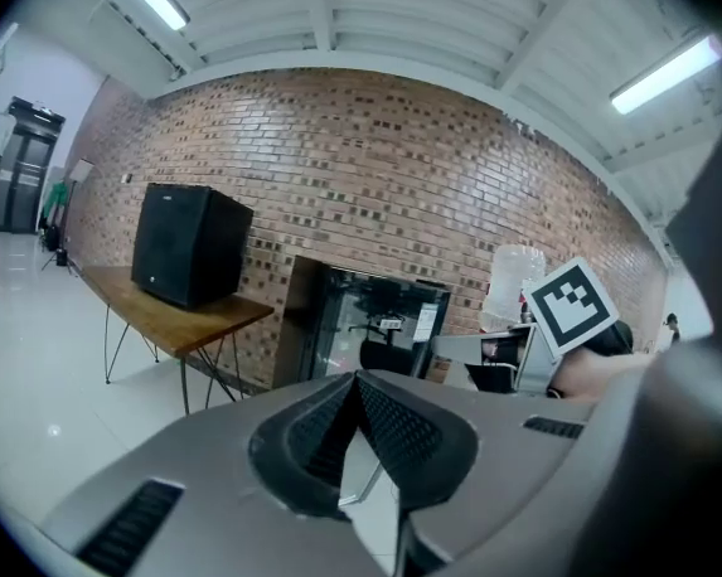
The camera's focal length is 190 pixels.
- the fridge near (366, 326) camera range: 421mm.
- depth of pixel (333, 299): 370mm.
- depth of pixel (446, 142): 956mm.
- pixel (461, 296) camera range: 1087mm.
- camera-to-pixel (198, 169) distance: 966mm.
